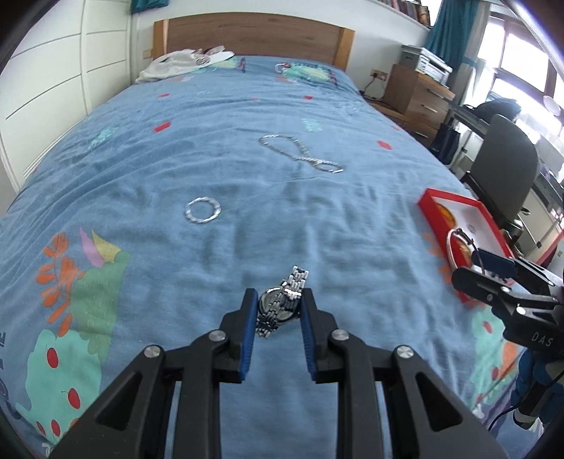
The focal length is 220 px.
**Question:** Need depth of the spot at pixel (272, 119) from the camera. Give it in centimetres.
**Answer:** 45.4 cm

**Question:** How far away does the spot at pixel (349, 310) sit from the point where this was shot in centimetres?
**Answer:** 19.1 cm

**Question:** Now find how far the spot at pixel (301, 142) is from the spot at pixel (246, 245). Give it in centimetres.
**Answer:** 25.9 cm

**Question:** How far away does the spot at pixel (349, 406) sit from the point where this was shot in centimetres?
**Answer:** 4.1 cm

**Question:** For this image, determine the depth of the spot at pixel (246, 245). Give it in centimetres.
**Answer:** 22.7 cm

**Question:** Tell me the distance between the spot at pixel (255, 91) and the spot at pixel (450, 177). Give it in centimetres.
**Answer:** 70.0 cm

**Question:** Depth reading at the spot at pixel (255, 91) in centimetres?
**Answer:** 64.9 cm

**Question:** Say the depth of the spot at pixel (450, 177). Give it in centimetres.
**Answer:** 45.6 cm

